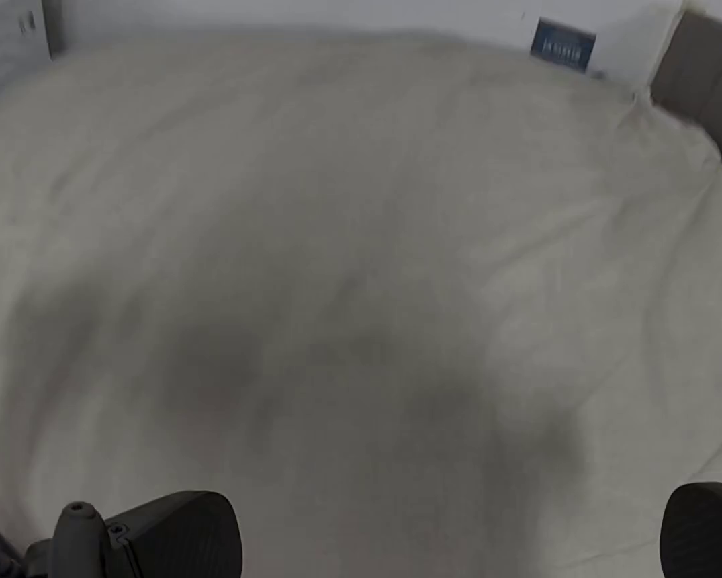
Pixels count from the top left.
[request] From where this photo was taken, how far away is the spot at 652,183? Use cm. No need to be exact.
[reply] ~36 cm
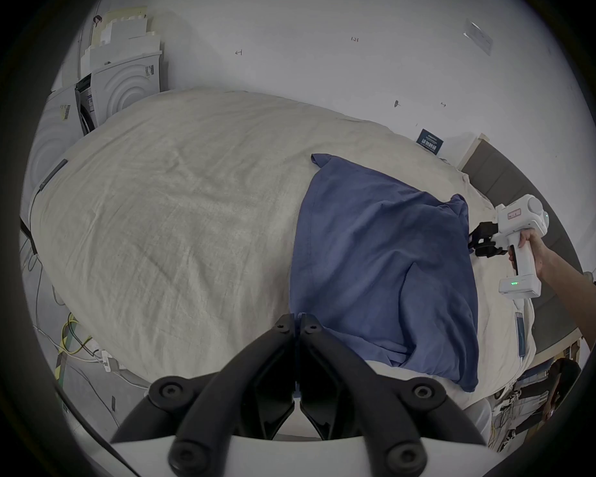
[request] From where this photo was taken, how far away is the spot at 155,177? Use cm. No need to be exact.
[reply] ~27 cm
